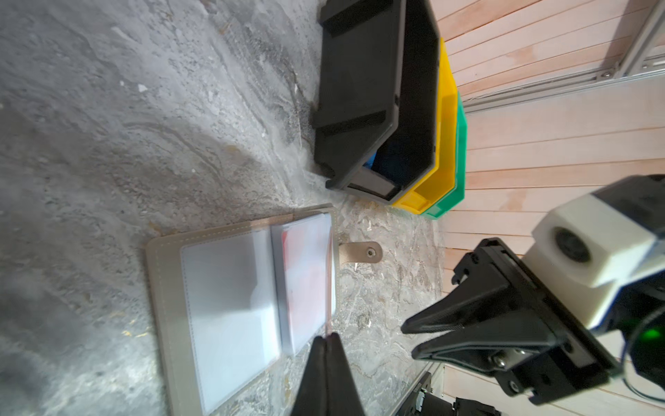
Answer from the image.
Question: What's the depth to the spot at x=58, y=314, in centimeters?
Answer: 9.4 cm

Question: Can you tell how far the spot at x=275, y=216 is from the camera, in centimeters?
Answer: 18.0 cm

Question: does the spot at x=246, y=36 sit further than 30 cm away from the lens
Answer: no

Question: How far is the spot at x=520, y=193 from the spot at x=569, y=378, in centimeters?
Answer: 71.3 cm

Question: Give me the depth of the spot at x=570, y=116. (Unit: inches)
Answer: 25.4 in

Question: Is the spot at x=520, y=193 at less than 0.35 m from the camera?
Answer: no

